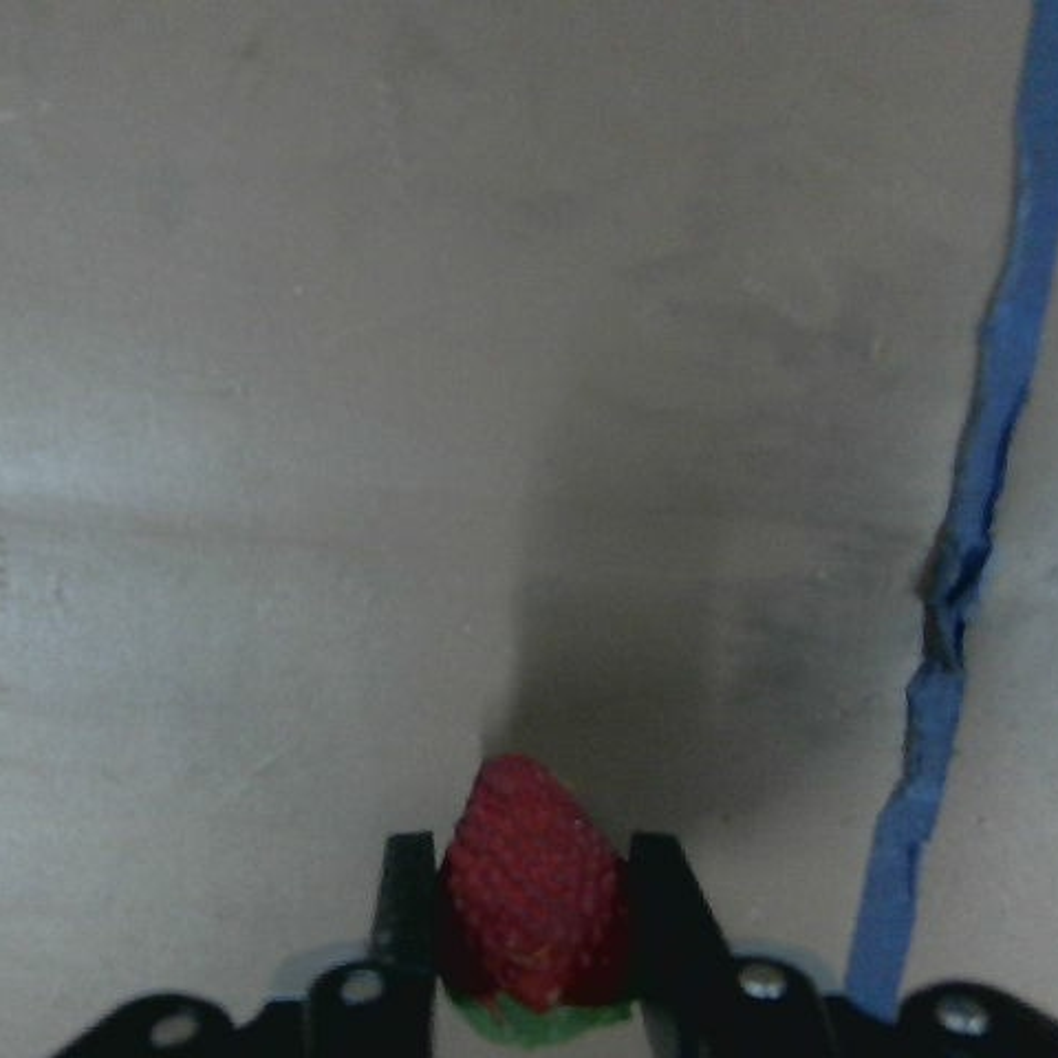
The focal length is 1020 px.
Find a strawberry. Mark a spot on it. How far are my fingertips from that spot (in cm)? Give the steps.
Where the fingertips would meet: pixel (532, 900), depth ≈ 16.0 cm
Strawberry: pixel (532, 915), depth ≈ 13.7 cm
Ahead = object depth - fingertip depth = 13.7 - 16.0 = -2.3 cm
Right of the fingertips ≈ -0.2 cm
Down from the fingertips ≈ -0.6 cm
Total distance = √(ahead² + right² + down²) = √((-2.3)² + (-0.2)² + (-0.6)²) = 2.4 cm
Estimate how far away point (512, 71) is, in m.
0.15
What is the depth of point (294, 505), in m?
0.16
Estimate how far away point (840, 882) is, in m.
0.18
